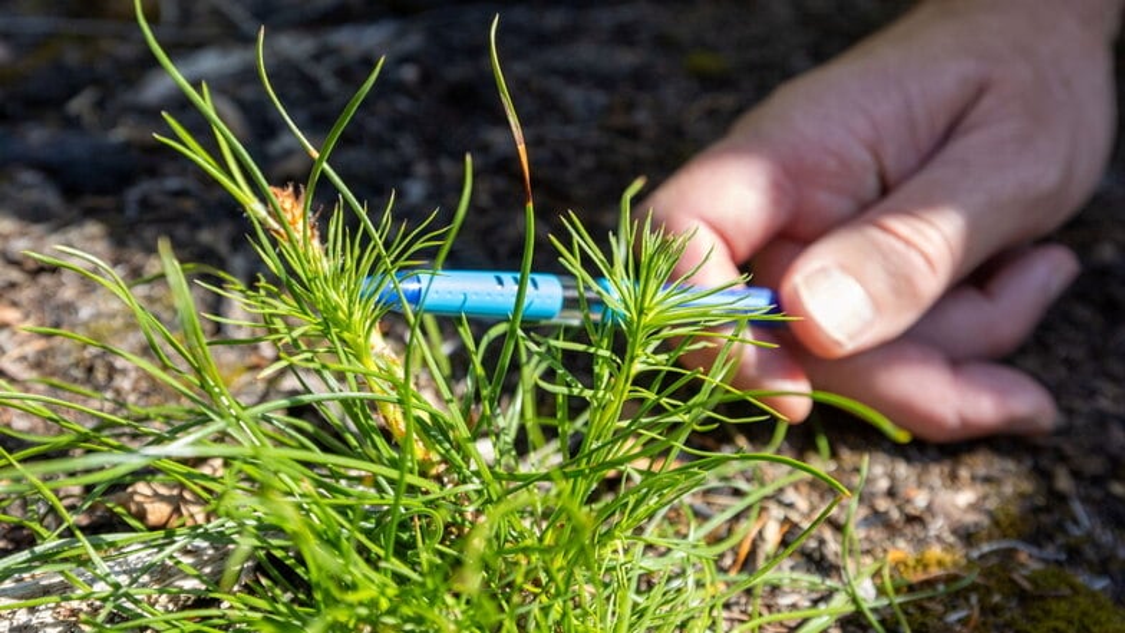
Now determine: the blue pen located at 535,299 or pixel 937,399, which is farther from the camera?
Pixel 937,399.

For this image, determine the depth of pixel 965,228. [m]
Around 0.429 m.

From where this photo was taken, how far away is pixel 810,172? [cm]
Around 46.2 cm.

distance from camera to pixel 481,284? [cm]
Around 33.3 cm.

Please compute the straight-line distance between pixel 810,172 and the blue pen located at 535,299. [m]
Around 0.150 m.

